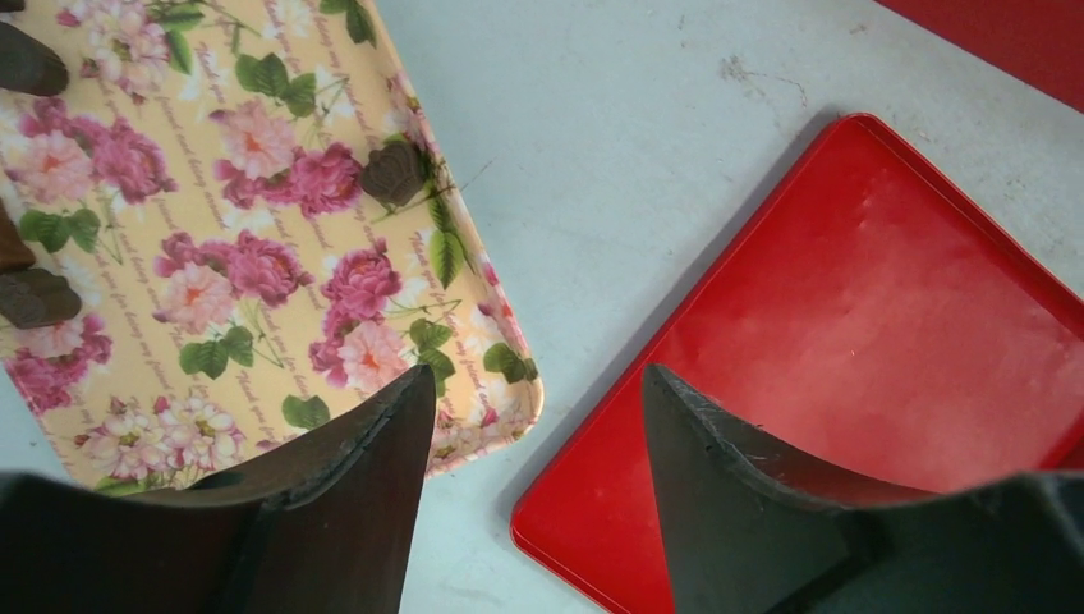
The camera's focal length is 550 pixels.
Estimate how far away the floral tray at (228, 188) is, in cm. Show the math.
Physical span ≈ 20.4 cm
Edges: (31, 246), (481, 246)
Apparent span = 481 − 31 = 450 px
Depth = focal length × physical span / apparent span = 550 × 20.4 / 450 = 24.9 cm
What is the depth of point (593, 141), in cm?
24.1
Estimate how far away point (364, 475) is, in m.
0.089
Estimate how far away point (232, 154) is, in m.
0.239
